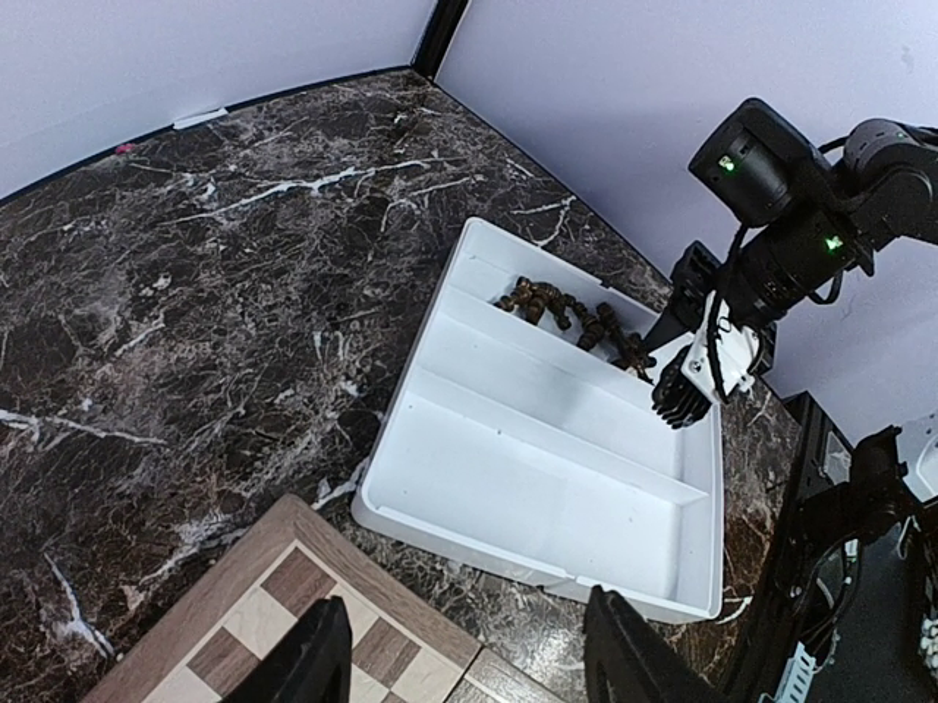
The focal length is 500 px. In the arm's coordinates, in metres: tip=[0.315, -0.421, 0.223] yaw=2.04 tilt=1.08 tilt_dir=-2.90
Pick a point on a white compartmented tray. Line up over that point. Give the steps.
White compartmented tray: pixel (525, 465)
Spot straight below the gripper: (331, 642)
Gap right in the picture: about 0.130 m
Gap up in the picture: about 0.129 m
Picture right, in the arm's axes = (cos(yaw), sin(yaw)) = (cos(2.04), sin(2.04)) = (-0.452, 0.892)
Picture up, in the arm's axes = (-sin(yaw), cos(yaw)) = (-0.892, -0.452)
Move = gap right * picture right + gap up * picture up = 0.130 * (-0.452, 0.892) + 0.129 * (-0.892, -0.452) = (-0.174, 0.058) m
Goal = tip + move = (0.315, -0.421) + (-0.174, 0.058) = (0.141, -0.363) m
Length of the move = sqrt((-0.174)^2 + 0.058^2) = 0.183 m
Lined up before the move (within 0.02 m)? 0.183 >= 0.02, so no
